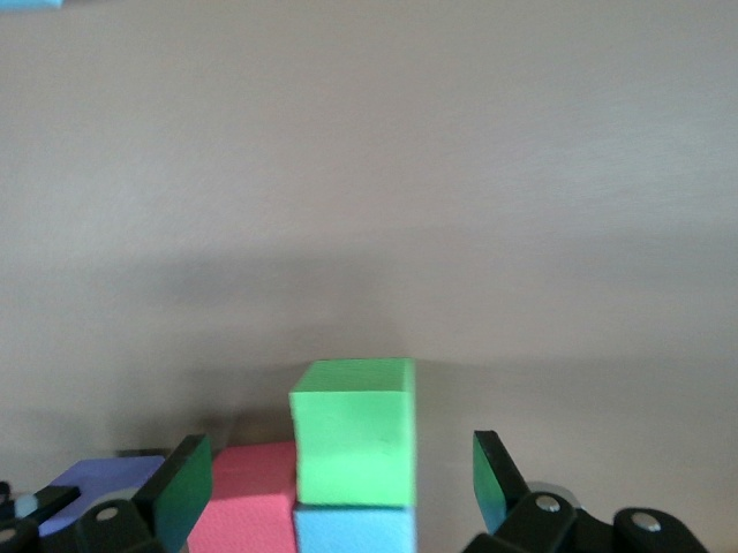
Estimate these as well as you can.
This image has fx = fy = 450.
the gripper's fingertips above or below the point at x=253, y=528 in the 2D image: Above.
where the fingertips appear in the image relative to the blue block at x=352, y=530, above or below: Above.
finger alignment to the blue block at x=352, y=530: Right: 0 cm, down: 8 cm.
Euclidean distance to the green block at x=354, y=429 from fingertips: 6 cm.
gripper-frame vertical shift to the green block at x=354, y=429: Down: 2 cm.
